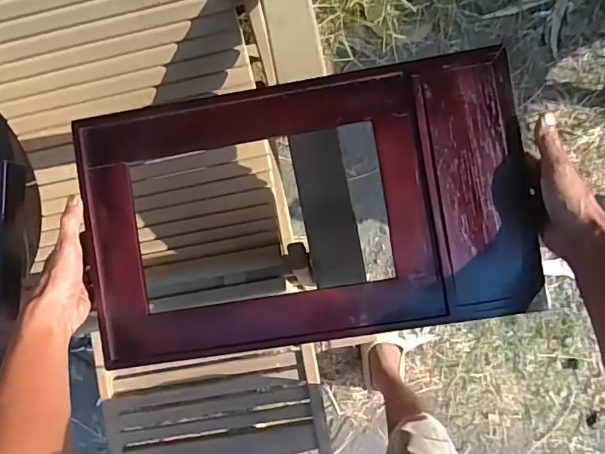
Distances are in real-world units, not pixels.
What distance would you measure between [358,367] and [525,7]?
92.7 cm

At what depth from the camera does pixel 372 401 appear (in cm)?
121.6

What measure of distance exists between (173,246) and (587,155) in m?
0.945

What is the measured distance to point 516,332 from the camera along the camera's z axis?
1.195 metres

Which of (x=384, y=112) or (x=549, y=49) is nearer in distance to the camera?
(x=384, y=112)

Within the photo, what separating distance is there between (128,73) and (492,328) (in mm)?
993

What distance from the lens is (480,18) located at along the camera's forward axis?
1144 mm

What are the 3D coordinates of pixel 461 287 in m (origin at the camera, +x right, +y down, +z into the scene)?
(0.192, 0.073, 0.596)

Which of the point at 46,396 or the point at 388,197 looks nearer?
the point at 46,396

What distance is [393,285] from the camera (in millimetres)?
572

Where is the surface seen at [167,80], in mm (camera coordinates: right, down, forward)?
(-239, -259, 845)

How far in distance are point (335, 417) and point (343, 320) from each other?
737mm

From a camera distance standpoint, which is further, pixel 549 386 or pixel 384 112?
pixel 549 386

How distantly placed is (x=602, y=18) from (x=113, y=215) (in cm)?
114.6

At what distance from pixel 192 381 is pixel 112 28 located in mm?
768

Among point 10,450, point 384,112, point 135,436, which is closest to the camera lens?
point 10,450

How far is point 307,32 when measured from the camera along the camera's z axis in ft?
2.217

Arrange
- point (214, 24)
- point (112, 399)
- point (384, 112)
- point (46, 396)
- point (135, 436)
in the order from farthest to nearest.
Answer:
point (135, 436) > point (112, 399) > point (214, 24) > point (384, 112) > point (46, 396)

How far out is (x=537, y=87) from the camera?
3.757ft

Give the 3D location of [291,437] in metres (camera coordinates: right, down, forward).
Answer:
(-0.026, 0.482, 1.109)

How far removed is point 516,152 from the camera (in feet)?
1.831

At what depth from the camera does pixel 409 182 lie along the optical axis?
56.7 centimetres

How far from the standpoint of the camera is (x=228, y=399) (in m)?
1.226
